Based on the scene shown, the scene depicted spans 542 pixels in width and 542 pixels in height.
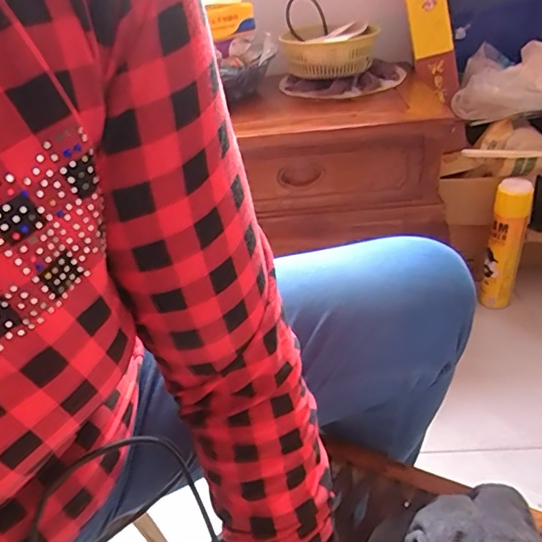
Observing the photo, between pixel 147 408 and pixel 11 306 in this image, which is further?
pixel 147 408

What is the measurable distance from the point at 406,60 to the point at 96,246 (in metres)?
1.173

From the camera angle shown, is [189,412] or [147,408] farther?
[147,408]

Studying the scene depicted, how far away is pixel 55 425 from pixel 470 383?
943 millimetres

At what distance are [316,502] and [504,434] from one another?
0.717 m

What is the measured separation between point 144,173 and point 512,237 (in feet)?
3.176

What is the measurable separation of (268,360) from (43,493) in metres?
0.170

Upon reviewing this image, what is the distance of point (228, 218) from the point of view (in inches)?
9.88

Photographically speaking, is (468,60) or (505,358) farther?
(468,60)

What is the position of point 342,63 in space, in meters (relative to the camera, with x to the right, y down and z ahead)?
(0.152, -0.439, 1.052)

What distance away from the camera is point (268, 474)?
31.7cm

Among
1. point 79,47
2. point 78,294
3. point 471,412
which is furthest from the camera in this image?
point 471,412

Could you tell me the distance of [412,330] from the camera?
16.73 inches

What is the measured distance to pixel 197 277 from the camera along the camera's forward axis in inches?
9.67

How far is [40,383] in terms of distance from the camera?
0.211m

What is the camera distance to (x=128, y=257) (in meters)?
0.234

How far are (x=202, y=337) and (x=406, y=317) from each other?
0.717ft

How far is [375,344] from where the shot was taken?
43.0cm

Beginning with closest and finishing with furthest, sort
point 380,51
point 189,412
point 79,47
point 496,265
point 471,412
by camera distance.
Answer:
point 79,47
point 189,412
point 471,412
point 496,265
point 380,51

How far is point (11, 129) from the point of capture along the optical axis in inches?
6.62

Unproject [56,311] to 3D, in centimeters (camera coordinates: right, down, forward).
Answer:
(-8.8, 1.7, 20.3)

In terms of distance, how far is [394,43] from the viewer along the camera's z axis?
1.208 meters

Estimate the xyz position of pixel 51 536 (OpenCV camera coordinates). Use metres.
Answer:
(-0.144, 0.174, 0.326)
